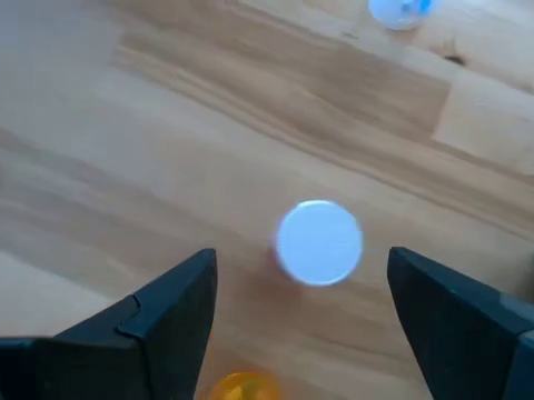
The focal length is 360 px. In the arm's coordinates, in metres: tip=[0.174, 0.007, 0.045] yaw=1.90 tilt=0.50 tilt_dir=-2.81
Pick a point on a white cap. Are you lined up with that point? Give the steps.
White cap: pixel (319, 237)
Where the gripper would land: (309, 262)
Error right in the picture ≈ 0.004 m
Error up in the picture ≈ 0.007 m
Picture right, in the arm's axes = (cos(yaw), sin(yaw)) = (cos(1.90), sin(1.90)) = (-0.323, 0.946)
Picture up, in the arm's axes = (-sin(yaw), cos(yaw)) = (-0.946, -0.323)
Move = error right × picture right + error up × picture up = 0.004 × (-0.323, 0.946) + 0.007 × (-0.946, -0.323) = (-0.008, 0.002) m
New position = tip + move = (0.174, 0.007) + (-0.008, 0.002) = (0.166, 0.009) m
Distance to move = √((-0.008)² + 0.002²) = 0.008 m
Lined up (within 0.02 m)? 0.008 < 0.02, so yes
